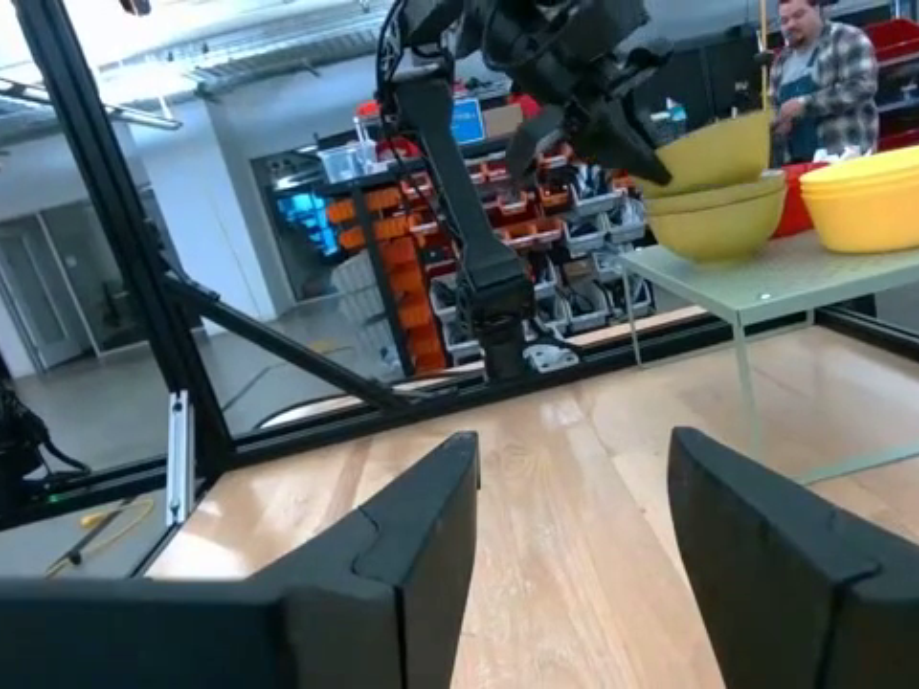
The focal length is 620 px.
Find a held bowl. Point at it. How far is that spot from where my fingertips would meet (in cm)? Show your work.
Where the fingertips would meet: at (567, 453), depth ≈ 10.9 cm
Held bowl: at (713, 148), depth ≈ 46.4 cm
Forward = object depth − fingertip depth = 46.4 − 10.9 = 35.5 cm
Right of the fingertips ≈ 14.4 cm
Down from the fingertips ≈ -16.9 cm
Distance = √(forward² + right² + down²) = √(35.5² + 14.4² + (-16.9)²) = 41.9 cm
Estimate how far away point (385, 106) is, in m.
0.72
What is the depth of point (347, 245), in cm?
273.3
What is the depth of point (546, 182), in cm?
228.5
